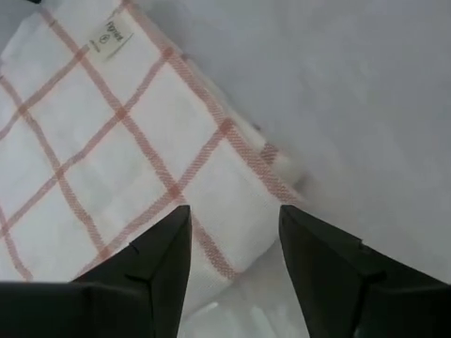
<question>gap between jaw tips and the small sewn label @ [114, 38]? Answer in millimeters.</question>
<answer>163mm</answer>
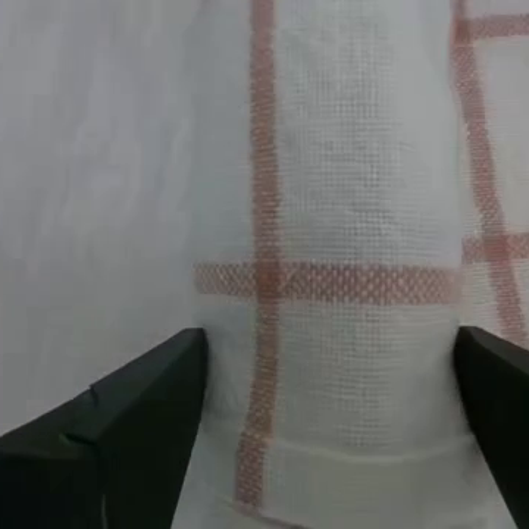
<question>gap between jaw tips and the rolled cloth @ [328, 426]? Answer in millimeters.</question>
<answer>18mm</answer>
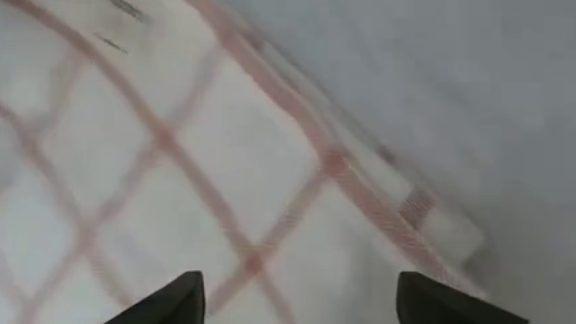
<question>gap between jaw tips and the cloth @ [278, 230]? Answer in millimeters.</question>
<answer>43mm</answer>
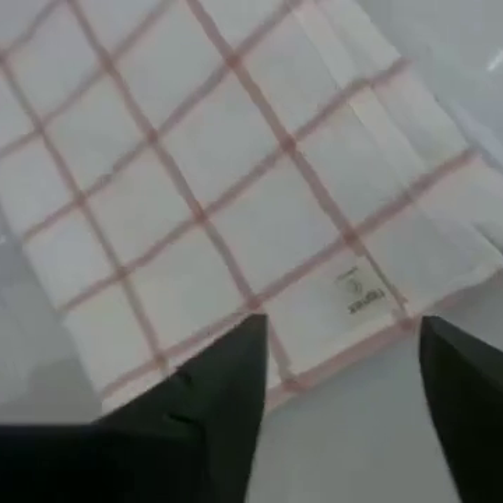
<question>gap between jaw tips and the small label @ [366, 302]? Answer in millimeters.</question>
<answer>138mm</answer>
